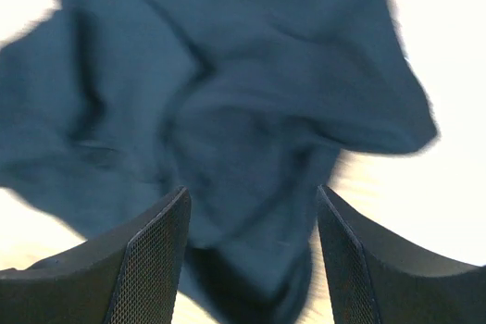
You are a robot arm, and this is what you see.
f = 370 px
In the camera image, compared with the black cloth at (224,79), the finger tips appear lower.
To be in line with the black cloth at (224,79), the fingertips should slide 2.0 cm to the left.
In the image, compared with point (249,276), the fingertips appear higher.
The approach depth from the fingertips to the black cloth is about 10.5 cm.
